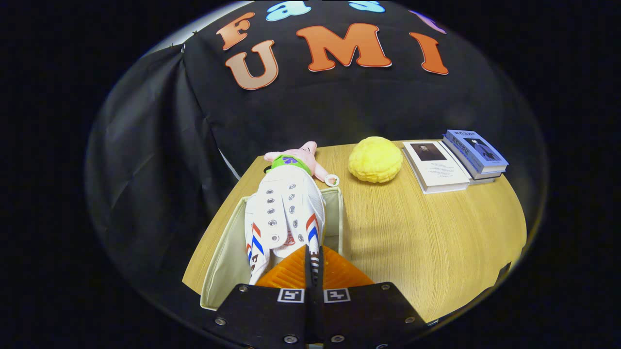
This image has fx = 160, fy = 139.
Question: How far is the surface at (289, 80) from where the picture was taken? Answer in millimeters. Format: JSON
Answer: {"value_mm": 574}

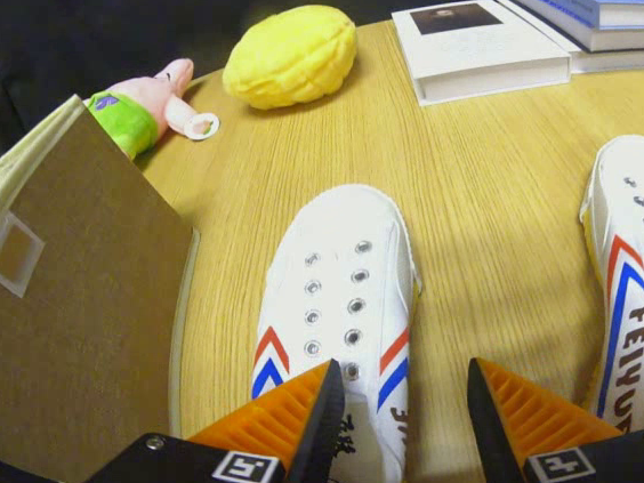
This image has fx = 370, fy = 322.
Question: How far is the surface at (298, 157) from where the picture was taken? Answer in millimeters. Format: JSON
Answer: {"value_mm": 325}

